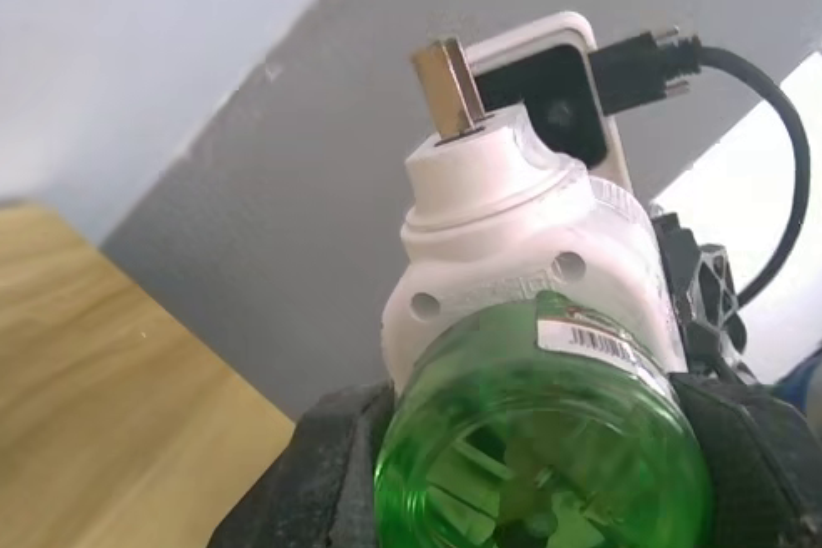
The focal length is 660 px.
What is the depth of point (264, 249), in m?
0.690
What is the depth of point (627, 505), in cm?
8.1
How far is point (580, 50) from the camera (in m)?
0.192
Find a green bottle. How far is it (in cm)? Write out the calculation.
Location: (543, 483)
Edge pixels: (377, 517), (690, 434)
Span in the image = √((690 - 377)² + (517 - 434)²) = 324 px
Physical span ≈ 4.0 cm
Distance from the camera = focal length · physical span / span in the image = 660 · 4.0 / 324 = 8.1 cm
